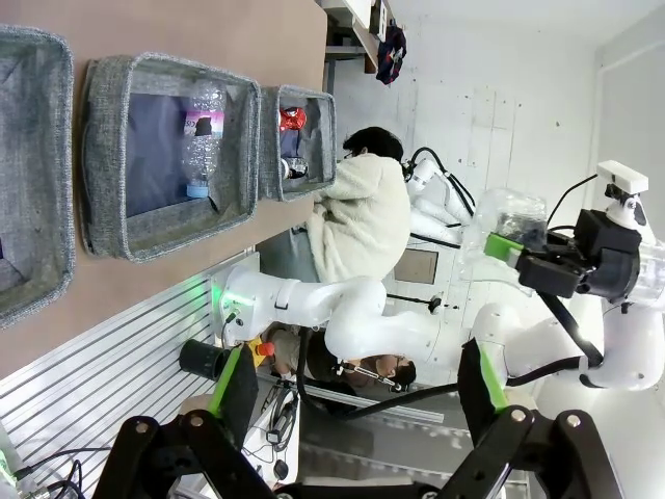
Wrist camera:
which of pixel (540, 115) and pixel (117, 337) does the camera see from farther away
Pixel (540, 115)
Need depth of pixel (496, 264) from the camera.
About 37.5 cm
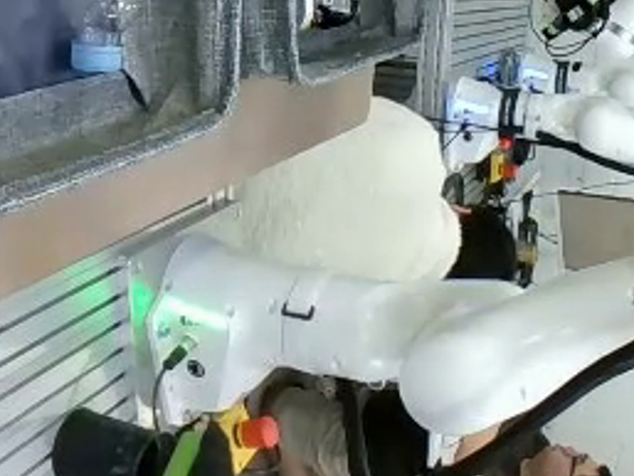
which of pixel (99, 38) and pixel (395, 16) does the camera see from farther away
Pixel (395, 16)
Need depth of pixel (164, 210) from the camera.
About 69.2 cm
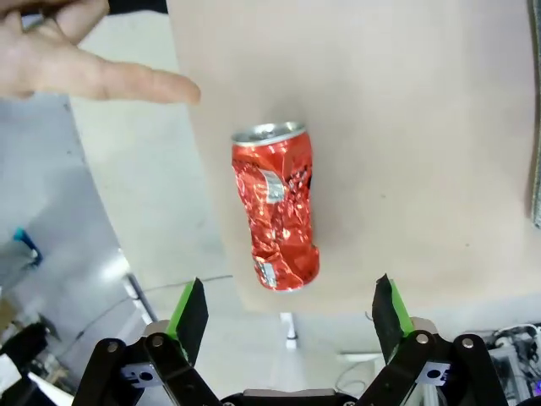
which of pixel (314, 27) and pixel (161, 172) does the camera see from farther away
Pixel (161, 172)
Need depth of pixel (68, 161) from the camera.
About 137.5 cm
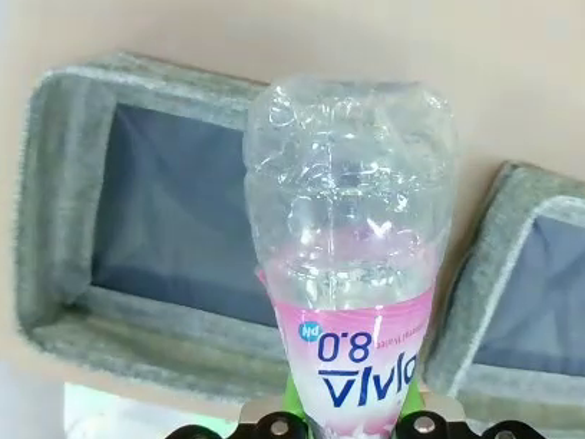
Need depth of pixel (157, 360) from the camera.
About 40.0 cm
